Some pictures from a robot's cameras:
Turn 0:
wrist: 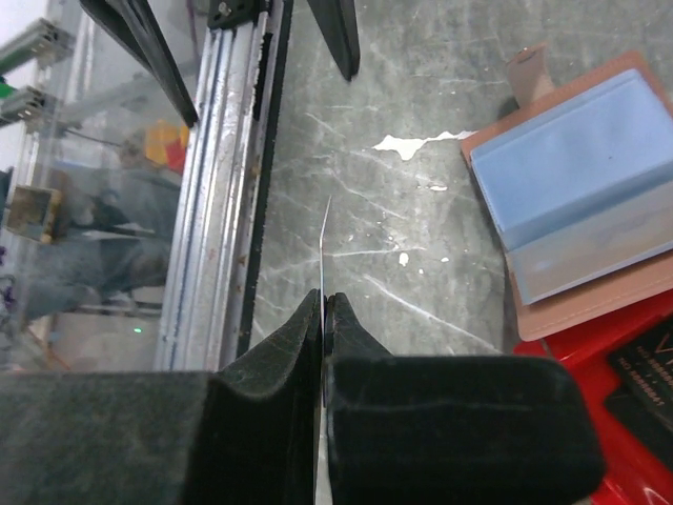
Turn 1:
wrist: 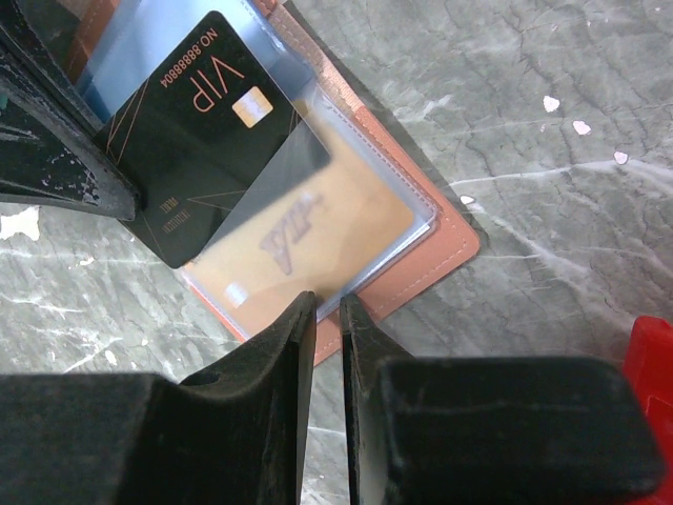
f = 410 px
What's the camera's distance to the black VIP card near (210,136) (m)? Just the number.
0.137
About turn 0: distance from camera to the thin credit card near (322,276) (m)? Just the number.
0.309
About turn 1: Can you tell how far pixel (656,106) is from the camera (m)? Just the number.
0.107
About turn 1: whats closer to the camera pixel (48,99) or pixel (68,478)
pixel (68,478)
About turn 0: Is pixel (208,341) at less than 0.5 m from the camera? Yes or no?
yes
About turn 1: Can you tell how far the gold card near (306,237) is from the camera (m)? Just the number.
0.143
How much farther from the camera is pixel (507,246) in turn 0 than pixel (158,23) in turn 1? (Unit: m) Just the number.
0.089
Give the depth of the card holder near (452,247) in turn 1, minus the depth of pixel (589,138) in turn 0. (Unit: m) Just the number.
-0.086
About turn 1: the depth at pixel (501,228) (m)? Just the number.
0.129
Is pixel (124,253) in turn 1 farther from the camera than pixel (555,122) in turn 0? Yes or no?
no
